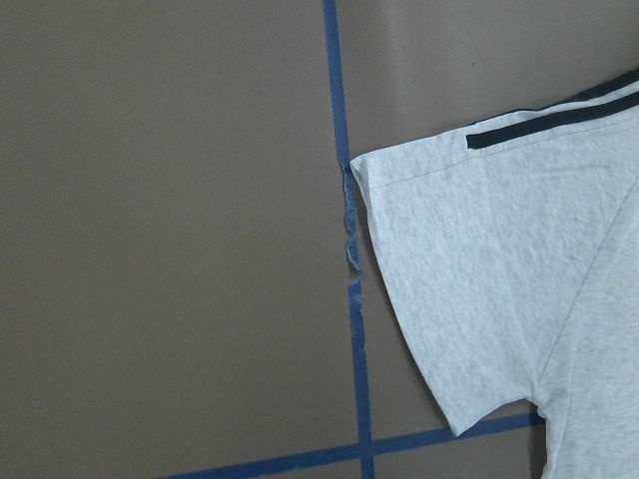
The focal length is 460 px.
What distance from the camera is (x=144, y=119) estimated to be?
31.9 centimetres

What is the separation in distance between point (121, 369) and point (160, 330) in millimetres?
33

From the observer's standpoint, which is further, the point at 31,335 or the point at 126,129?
the point at 126,129

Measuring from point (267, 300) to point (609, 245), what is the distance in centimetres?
29.2

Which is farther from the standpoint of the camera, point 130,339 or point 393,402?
point 393,402

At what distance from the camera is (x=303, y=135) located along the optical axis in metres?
0.345

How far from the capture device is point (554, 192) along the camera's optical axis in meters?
0.389

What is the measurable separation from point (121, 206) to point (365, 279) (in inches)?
6.96

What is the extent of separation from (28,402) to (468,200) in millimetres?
335

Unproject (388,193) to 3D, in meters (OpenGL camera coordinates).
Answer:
(0.052, 0.037, -0.352)

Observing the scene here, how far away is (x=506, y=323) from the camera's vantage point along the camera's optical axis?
360 millimetres

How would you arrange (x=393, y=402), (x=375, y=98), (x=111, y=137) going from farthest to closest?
(x=375, y=98), (x=393, y=402), (x=111, y=137)

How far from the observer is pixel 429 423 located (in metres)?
0.338

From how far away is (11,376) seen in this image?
280 mm

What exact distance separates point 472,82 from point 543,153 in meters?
0.084

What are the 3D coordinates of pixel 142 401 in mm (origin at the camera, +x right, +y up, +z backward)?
(-113, -102, -295)

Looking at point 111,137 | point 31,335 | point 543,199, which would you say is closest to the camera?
point 31,335

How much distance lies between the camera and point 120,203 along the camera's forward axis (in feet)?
1.012

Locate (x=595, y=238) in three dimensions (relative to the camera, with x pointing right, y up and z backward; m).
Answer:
(0.231, 0.004, -0.389)

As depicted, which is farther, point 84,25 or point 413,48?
point 413,48

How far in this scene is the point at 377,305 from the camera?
0.341 meters

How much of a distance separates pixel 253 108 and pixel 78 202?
0.135 metres

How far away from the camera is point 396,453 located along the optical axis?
0.330 m
